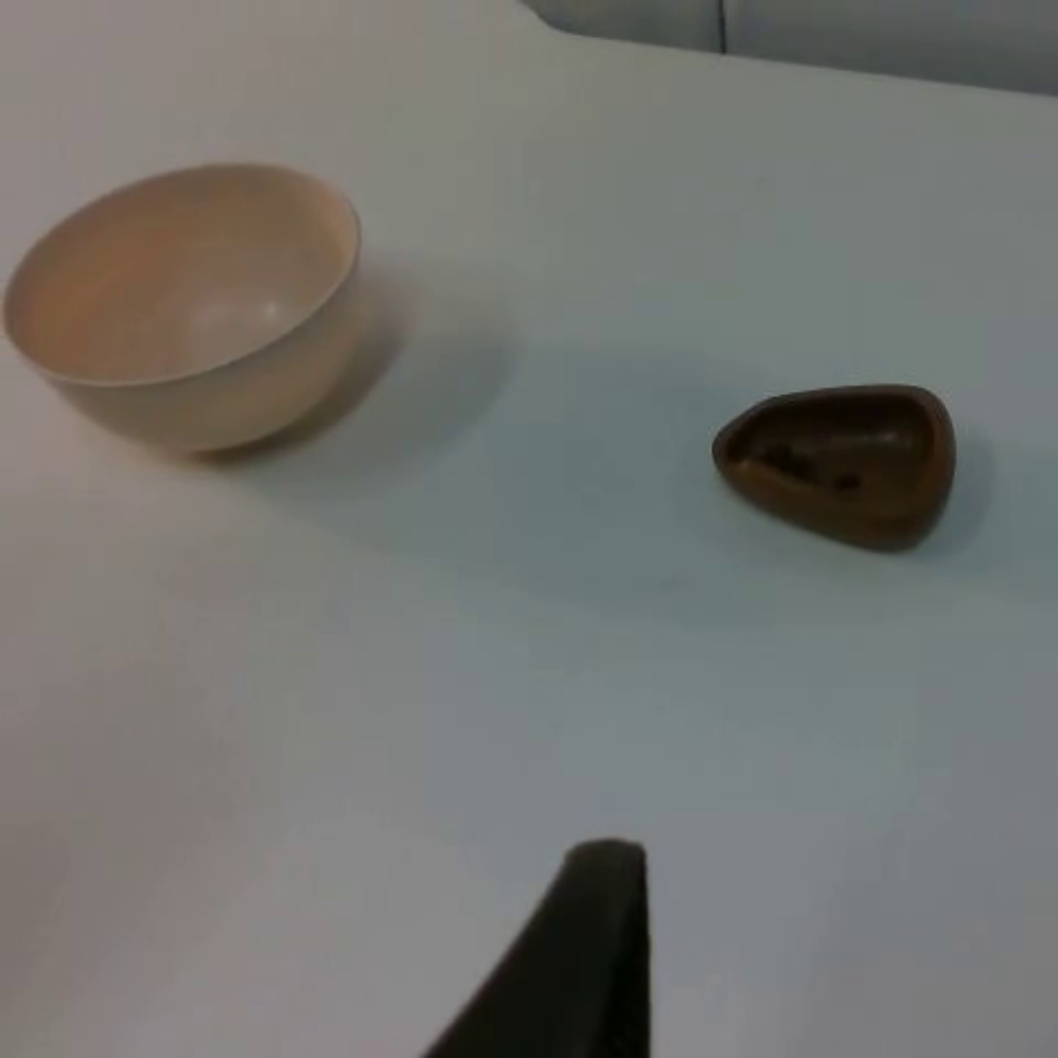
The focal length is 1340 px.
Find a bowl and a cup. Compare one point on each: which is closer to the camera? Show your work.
Bowl: pixel (186, 303), depth ~ 61.3 cm
Cup: pixel (838, 463), depth ~ 53.3 cm
Comparison: 53.3 < 61.3
Answer: cup
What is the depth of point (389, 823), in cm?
44.8
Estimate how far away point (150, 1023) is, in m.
0.409
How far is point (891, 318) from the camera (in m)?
0.599
